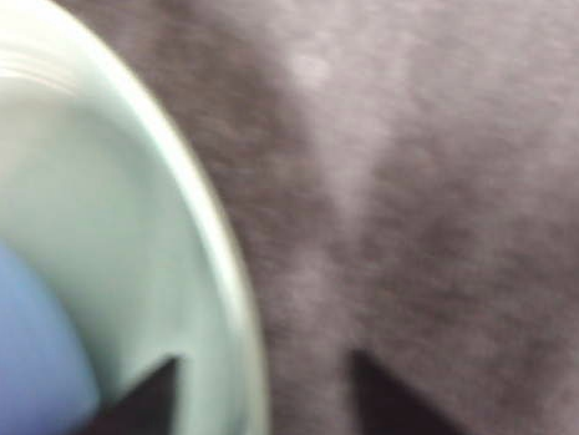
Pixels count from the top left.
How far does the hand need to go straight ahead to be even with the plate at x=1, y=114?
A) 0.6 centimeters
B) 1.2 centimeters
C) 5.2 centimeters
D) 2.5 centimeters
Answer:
C) 5.2 centimeters
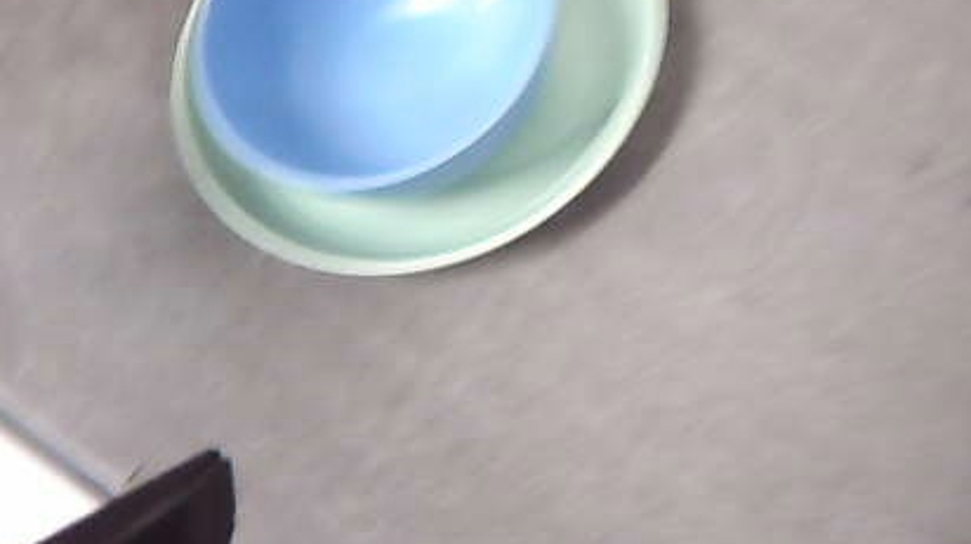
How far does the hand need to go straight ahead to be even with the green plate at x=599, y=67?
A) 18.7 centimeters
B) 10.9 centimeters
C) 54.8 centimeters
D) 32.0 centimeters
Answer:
D) 32.0 centimeters
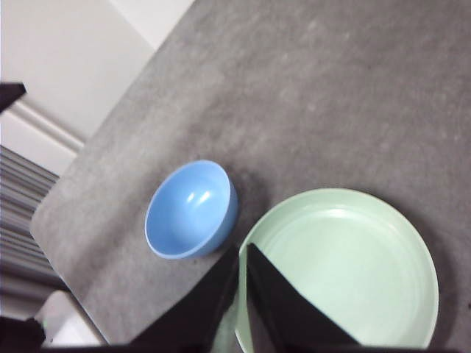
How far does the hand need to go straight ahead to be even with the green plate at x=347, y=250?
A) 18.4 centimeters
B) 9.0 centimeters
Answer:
A) 18.4 centimeters
